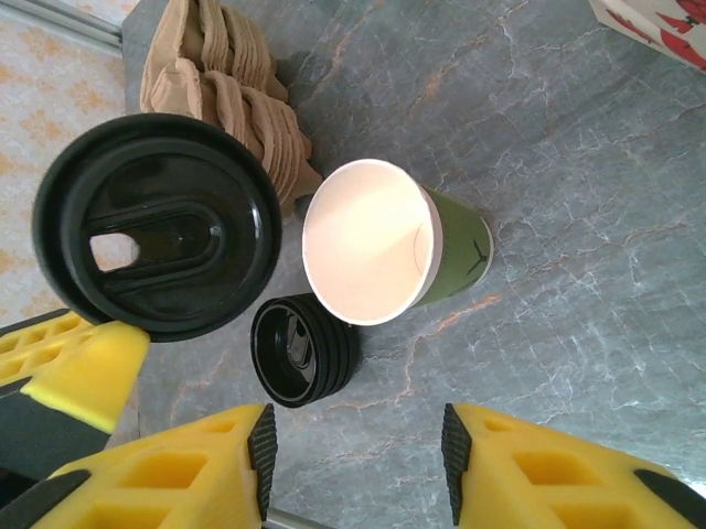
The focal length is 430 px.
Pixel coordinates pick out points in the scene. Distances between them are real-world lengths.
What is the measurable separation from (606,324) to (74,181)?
27.3 cm

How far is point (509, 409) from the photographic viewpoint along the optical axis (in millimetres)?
287

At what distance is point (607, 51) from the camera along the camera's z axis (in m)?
0.253

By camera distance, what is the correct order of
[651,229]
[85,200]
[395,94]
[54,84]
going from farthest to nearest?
1. [54,84]
2. [395,94]
3. [651,229]
4. [85,200]

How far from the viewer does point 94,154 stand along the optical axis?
0.149m

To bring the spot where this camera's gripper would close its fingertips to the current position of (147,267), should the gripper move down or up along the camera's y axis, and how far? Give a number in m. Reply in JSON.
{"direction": "up", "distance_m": 0.033}

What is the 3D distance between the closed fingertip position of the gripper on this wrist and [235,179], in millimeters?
110

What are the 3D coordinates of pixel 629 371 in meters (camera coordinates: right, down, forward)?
(0.155, 0.063, 0.243)

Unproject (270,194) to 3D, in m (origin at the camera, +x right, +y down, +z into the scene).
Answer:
(-0.035, -0.027, 0.176)

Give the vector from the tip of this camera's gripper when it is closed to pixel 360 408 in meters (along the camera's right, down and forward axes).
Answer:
(0.002, 0.091, 0.275)

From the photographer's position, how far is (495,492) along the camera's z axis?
0.200 ft

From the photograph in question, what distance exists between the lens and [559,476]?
7.0cm

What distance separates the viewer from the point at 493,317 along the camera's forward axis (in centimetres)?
29.5

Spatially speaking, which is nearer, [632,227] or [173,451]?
[173,451]

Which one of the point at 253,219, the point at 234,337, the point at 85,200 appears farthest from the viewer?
the point at 234,337

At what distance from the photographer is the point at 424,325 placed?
1.082 feet

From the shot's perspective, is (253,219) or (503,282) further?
(503,282)

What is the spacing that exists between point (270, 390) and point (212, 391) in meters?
0.187

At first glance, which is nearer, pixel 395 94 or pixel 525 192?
pixel 525 192

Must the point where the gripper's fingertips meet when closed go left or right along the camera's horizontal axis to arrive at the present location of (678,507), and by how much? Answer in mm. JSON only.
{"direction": "right", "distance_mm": 41}

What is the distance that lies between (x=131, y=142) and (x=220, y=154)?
0.099 ft

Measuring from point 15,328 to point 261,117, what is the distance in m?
0.219

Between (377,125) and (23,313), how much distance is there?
23.42 inches

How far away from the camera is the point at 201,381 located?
20.88 inches

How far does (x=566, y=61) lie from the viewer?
0.879 feet

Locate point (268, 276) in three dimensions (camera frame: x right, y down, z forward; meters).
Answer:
(-0.037, 0.006, 0.182)

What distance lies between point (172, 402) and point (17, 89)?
1.750 ft
